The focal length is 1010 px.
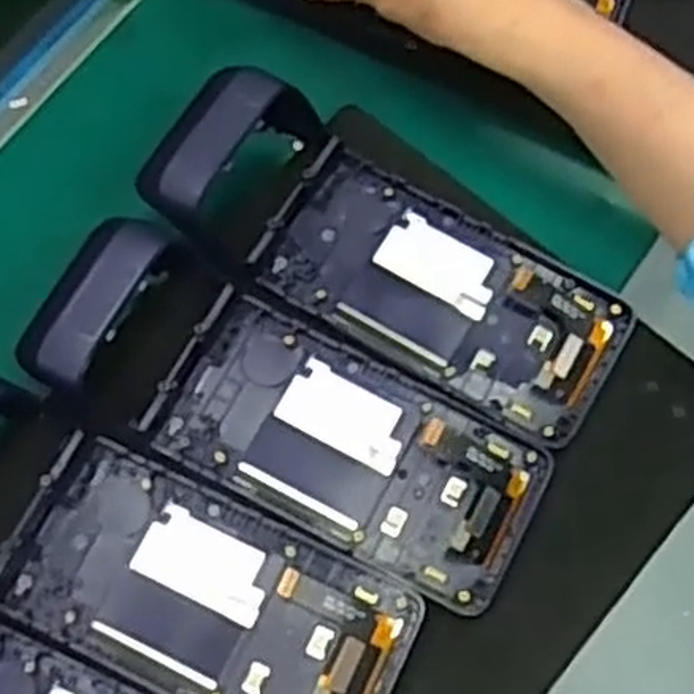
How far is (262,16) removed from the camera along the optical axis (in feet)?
1.721

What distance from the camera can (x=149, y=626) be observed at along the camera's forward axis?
418mm

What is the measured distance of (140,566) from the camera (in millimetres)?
424

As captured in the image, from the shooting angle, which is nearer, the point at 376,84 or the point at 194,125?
the point at 194,125

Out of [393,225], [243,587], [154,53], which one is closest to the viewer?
[243,587]

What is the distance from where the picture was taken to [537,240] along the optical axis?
0.505m

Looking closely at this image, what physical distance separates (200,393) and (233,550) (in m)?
0.071

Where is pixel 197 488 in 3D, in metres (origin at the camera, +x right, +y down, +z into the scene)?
(-0.064, 0.061, 0.435)

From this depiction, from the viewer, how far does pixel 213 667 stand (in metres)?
0.412

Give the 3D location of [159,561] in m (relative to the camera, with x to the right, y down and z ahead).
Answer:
(-0.079, 0.090, 0.425)

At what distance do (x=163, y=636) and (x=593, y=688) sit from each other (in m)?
0.633

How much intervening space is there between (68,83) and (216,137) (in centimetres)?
12.8

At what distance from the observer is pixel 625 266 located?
19.16 inches

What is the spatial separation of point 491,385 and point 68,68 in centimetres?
27.4

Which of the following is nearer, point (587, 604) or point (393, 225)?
point (587, 604)

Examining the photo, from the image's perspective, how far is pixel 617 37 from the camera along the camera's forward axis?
412 millimetres

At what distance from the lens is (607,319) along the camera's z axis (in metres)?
0.459

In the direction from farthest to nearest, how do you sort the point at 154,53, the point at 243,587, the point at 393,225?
the point at 154,53, the point at 393,225, the point at 243,587

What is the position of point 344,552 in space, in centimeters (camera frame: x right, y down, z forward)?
(-0.1, 8.7, 42.5)

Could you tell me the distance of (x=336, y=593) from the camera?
1.365 feet

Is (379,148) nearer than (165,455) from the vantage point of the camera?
No

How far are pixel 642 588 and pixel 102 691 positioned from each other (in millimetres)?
644

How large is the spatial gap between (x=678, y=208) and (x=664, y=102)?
4.4cm
